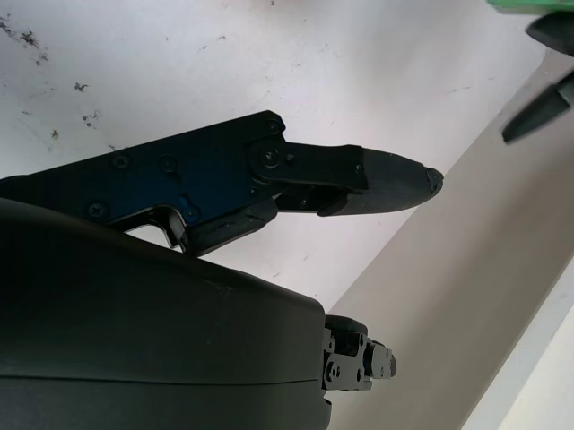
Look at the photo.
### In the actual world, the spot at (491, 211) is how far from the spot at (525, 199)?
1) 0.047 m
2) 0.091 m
2

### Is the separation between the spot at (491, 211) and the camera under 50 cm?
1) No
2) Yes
1

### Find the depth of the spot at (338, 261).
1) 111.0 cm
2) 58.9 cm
2

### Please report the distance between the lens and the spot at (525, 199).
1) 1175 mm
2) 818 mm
2

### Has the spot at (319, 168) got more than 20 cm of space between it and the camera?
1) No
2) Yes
1

